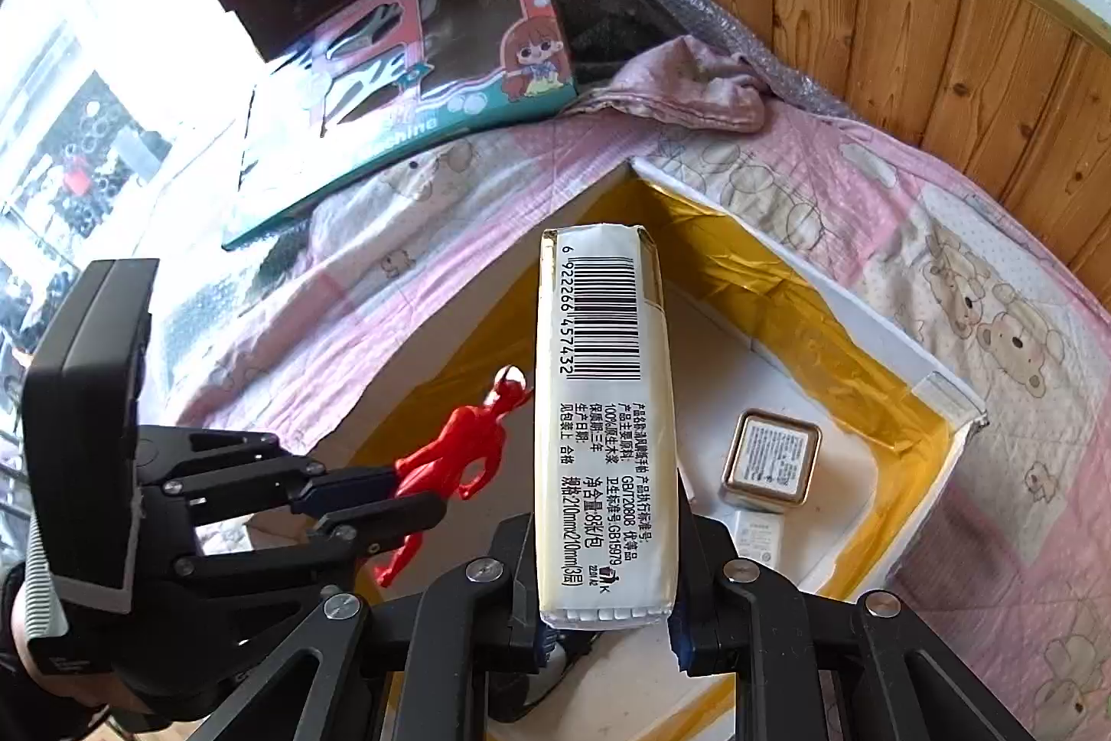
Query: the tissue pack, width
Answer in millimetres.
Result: The estimated width of the tissue pack is 23 millimeters.
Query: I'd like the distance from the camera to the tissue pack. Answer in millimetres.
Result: The camera sees the tissue pack at a depth of 77 millimeters.
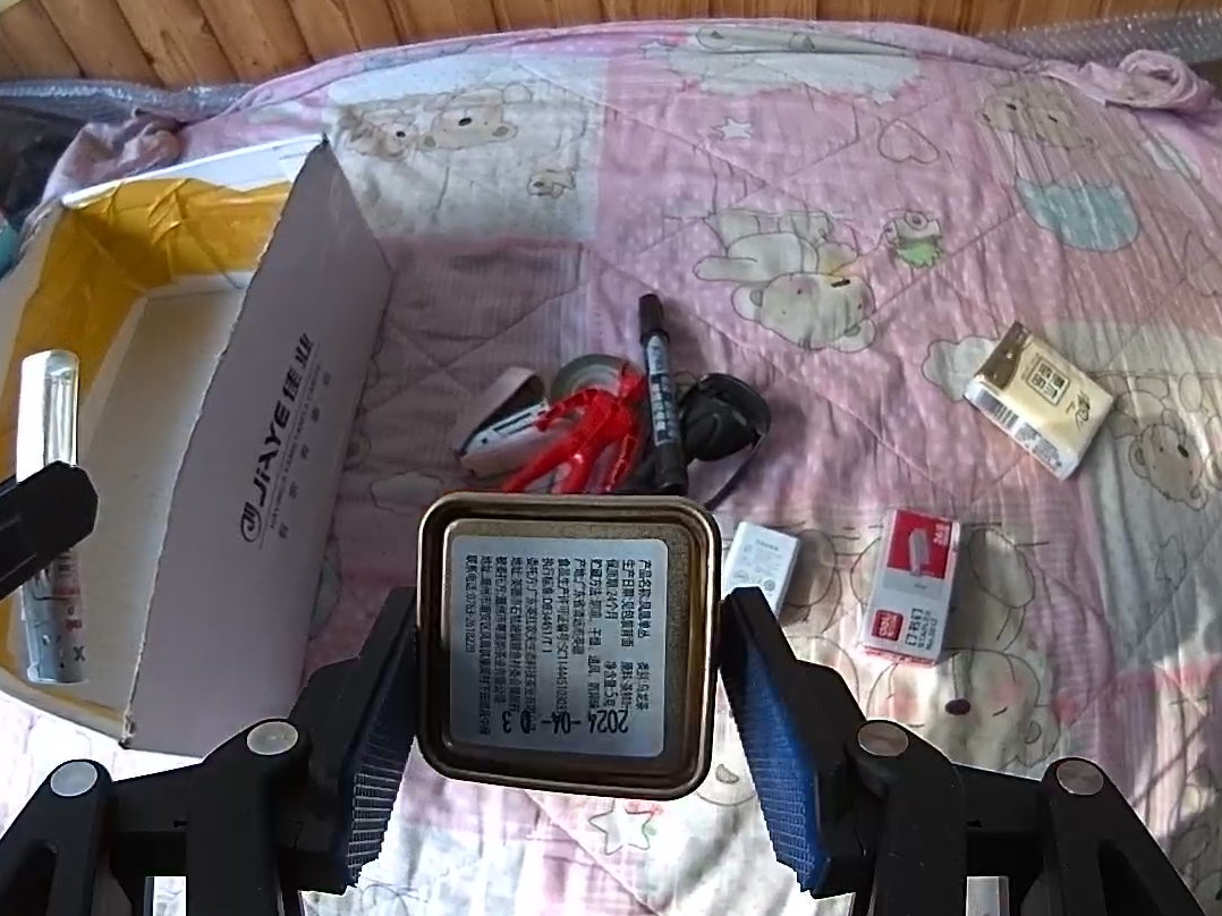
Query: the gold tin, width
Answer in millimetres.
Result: The estimated width of the gold tin is 45 millimeters.
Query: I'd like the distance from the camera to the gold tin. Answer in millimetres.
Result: The camera sees the gold tin at a depth of 102 millimeters.
